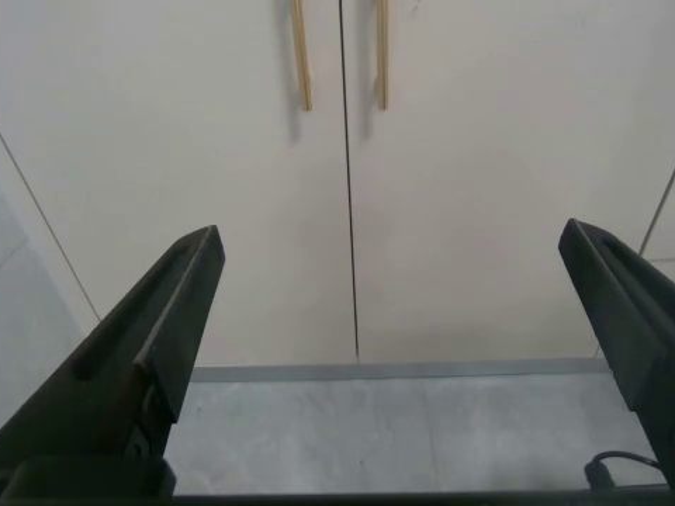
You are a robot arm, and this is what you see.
Query: How far into the scene is the surface at [305, 359], counting from the camera (inches)? No need to be exact. Number only.
Result: 31
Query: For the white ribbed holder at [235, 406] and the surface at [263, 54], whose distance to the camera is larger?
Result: can't see any white ribbed holder
Query: Can the camera see the double cabinet doors right now?
Result: yes
